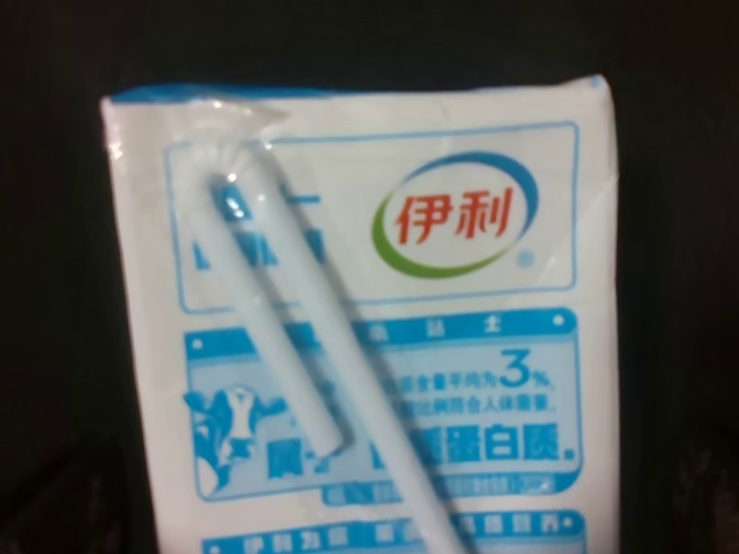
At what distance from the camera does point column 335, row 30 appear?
Roughly 12.8 cm
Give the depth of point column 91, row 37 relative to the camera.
Roughly 12.6 cm
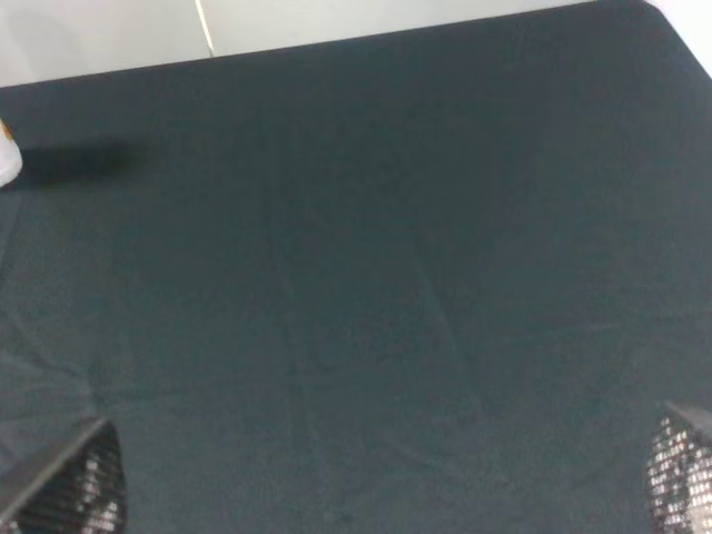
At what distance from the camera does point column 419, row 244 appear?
Roughly 48.1 cm
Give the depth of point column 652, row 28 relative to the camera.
Roughly 62.6 cm
